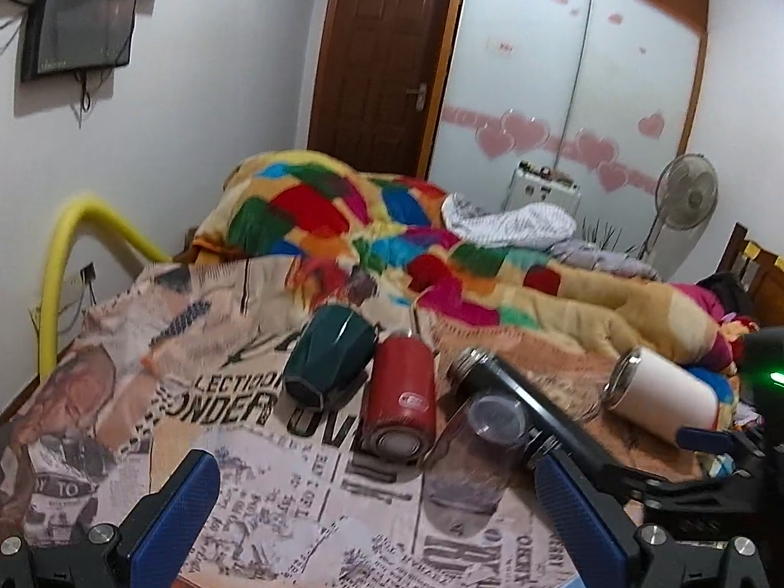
Query: Suppose the dark green cup slid a tiny bit left within the picture. Would its on-screen distance from the fan grow?
Options: yes | no
Result: yes
Query: Say someone nudges the fan straight away from the middle of the picture. Would it slide left or right?
Options: left | right
Result: right
Query: Does the part of the newspaper-print cloth near <266, 541> lie within pixel columns width / 2 to width?
Options: yes | no
Result: no
Query: From the camera's view, to catch the dark green cup before it topples sideways into the white tumbler near <664, 396>, put the support on its right or left side?
Options: left | right
Result: right
Query: With a gradient filter shading the lower part of the frame, which of the black tumbler near <501, 381> or the fan receives heavier shading?
Options: the fan | the black tumbler
Result: the black tumbler
Query: If this photo were printed on thin paper, held up to a light and viewed from the back, on which side would the newspaper-print cloth near <266, 541> be: left or right?
Options: right | left
Result: right
